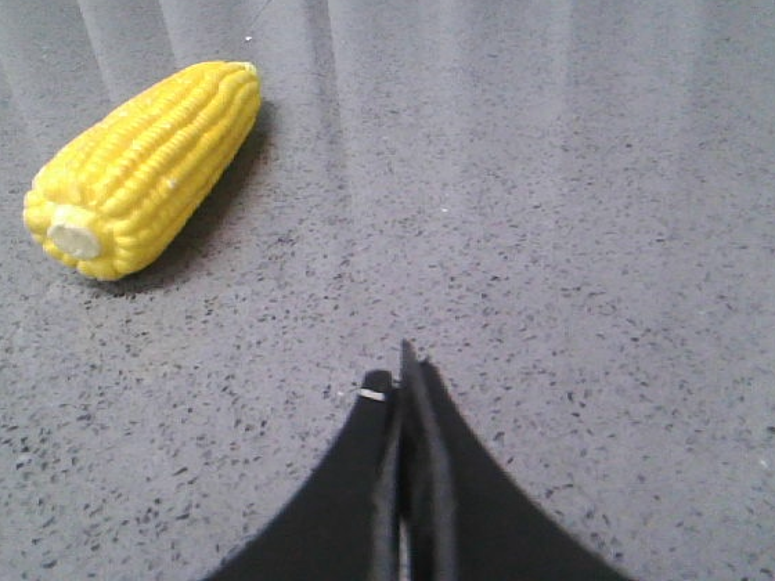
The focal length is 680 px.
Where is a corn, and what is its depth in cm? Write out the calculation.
Pixel: (147, 169)
Endpoints: (107, 116), (199, 208)
Apparent size = sqrt((199 - 107)^2 + (208 - 116)^2) = 130 px
True size ≈ 4.9 cm
Distance = focal length * true size / apparent size = 680 * 4.9 / 130 = 25.6 cm
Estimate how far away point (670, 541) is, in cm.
15.6
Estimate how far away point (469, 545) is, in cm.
6.6
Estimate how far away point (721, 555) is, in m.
0.152
